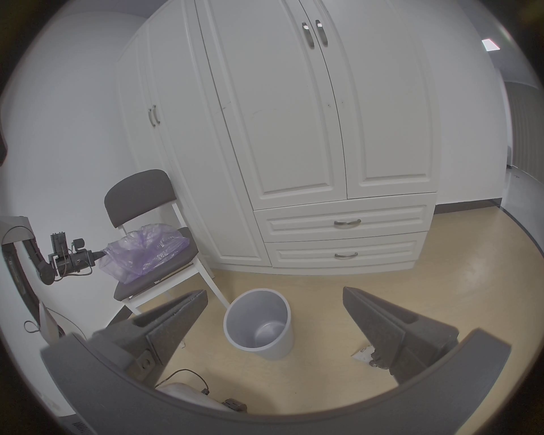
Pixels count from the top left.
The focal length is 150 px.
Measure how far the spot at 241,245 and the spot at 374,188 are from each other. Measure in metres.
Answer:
0.69m
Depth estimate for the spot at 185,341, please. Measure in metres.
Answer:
0.54m
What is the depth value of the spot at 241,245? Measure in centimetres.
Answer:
80cm
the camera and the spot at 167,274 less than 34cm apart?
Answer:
No
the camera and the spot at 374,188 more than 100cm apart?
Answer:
No
